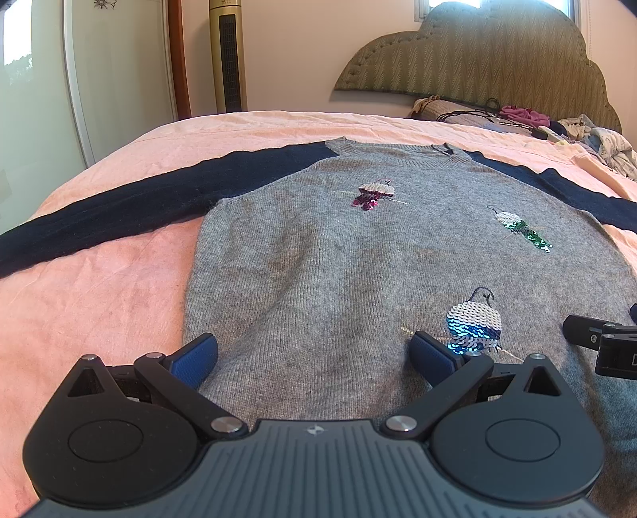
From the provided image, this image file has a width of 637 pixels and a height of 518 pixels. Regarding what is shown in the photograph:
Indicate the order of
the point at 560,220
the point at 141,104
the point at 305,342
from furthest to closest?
1. the point at 141,104
2. the point at 560,220
3. the point at 305,342

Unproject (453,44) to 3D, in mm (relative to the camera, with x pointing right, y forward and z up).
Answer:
(652, 996, 1026)

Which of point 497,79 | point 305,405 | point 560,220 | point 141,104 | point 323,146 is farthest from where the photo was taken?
point 497,79

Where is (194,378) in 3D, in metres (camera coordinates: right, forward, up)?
(-0.048, 0.107, -0.046)

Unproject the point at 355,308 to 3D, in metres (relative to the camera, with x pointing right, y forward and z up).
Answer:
(0.022, 0.159, -0.023)

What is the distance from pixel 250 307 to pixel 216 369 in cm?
4.4

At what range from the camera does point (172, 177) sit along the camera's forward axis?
0.958 ft

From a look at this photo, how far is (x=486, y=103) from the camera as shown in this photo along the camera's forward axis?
3.802ft

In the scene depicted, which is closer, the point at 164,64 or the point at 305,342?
the point at 305,342

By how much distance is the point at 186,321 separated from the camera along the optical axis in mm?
149

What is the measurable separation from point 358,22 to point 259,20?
17.56 inches

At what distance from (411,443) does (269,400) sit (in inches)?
3.07

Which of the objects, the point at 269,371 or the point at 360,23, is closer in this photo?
the point at 269,371

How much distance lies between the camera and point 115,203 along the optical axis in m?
0.251

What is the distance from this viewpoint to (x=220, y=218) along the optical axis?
225 millimetres

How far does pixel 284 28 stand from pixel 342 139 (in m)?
1.093

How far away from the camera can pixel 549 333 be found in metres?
0.137

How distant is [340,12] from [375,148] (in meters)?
1.133

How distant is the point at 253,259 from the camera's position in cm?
19.2

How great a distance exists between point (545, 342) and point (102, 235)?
34.4 centimetres

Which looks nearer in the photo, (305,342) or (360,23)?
(305,342)

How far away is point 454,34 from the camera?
0.962 m

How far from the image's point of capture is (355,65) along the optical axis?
44.05 inches
